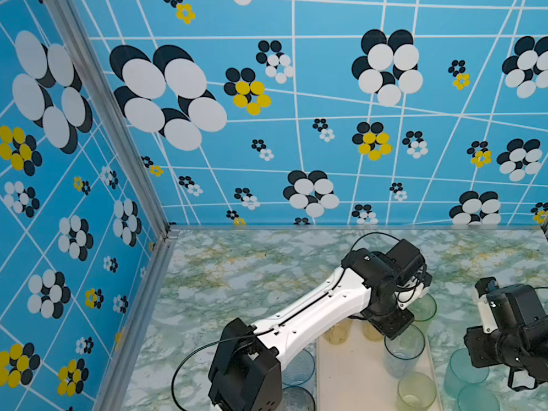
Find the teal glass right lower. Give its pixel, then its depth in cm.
(477, 407), 82.8 cm
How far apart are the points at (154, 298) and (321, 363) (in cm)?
49.4
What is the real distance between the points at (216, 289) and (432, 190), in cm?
67.0
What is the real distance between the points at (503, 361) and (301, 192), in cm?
74.4
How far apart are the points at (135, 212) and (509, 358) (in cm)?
99.5
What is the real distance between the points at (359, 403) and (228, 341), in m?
0.465
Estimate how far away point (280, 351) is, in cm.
51.2
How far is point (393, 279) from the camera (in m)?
0.624
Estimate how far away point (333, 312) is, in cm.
56.9
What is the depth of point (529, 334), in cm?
56.4
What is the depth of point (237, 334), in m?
0.521
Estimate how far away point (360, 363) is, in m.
0.941
